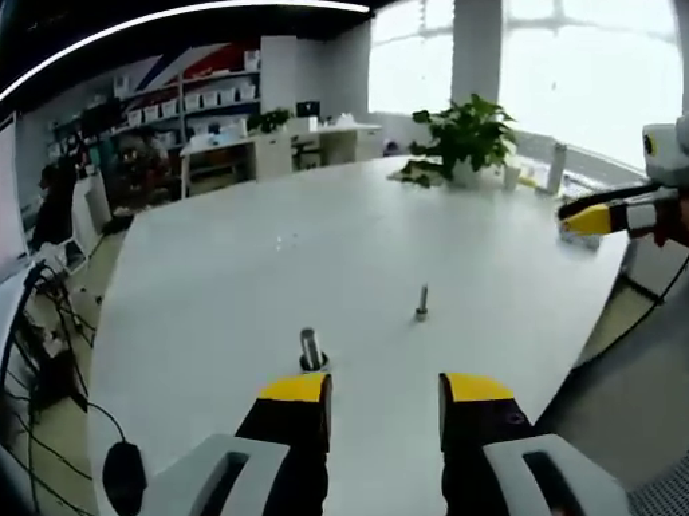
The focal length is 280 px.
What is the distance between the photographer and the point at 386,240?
630 mm

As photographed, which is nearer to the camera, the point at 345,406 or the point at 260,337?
the point at 345,406

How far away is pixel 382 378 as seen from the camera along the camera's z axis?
0.323m

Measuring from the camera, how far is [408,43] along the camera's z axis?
3122 millimetres

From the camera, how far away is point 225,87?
4.286 m

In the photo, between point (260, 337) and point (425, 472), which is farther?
point (260, 337)

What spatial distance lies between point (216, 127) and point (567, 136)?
17.567 ft

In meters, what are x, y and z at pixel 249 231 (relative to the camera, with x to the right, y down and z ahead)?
(-0.245, -0.067, 0.704)

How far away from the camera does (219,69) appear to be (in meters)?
4.143

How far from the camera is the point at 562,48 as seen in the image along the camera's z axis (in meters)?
1.469

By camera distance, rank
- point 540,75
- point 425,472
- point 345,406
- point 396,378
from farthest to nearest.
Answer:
point 540,75
point 396,378
point 345,406
point 425,472

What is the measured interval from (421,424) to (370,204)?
66.3cm

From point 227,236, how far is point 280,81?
5.263 m

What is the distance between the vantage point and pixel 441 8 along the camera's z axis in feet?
7.969

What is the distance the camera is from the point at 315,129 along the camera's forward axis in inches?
119.61

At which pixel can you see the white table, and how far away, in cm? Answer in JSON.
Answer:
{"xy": [271, 258], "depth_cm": 58.2}

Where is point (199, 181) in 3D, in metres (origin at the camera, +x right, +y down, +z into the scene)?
(-2.422, -1.214, 4.123)

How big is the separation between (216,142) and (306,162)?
6.449 ft
